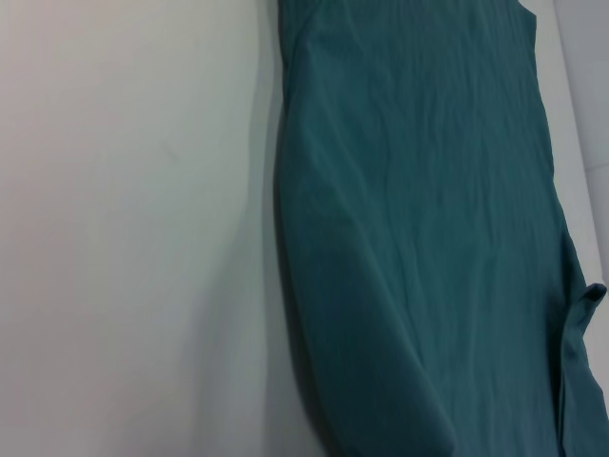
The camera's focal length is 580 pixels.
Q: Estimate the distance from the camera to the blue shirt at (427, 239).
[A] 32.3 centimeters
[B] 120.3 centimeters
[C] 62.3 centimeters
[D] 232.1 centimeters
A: [A] 32.3 centimeters
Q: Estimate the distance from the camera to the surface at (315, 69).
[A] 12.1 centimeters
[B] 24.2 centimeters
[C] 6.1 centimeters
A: [B] 24.2 centimeters
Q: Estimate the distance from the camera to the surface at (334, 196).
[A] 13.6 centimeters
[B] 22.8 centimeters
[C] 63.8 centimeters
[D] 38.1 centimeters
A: [B] 22.8 centimeters
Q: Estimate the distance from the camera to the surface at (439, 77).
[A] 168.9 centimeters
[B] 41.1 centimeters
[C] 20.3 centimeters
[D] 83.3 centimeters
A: [B] 41.1 centimeters
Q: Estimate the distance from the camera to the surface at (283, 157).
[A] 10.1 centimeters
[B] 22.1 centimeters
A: [B] 22.1 centimeters
